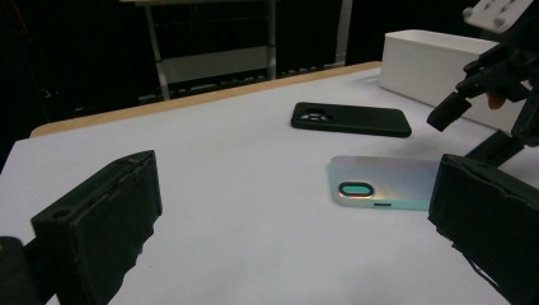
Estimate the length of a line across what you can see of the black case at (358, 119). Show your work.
Real size ≈ 16.1 cm
Endpoints: (293, 115), (408, 123)
Size in pixels = sqrt((408 - 293)^2 + (123 - 115)^2) = 115 px
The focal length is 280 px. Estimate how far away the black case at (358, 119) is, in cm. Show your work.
Distance from the camera = focal length * real size / size in pixels = 280 * 16.1 / 115 = 39.2 cm
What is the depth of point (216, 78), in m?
2.169
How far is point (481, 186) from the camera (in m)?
0.074
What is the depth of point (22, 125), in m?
1.183
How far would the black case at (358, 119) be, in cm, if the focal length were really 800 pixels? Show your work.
Distance from the camera = focal length * real size / size in pixels = 800 * 16.1 / 115 = 112.0 cm
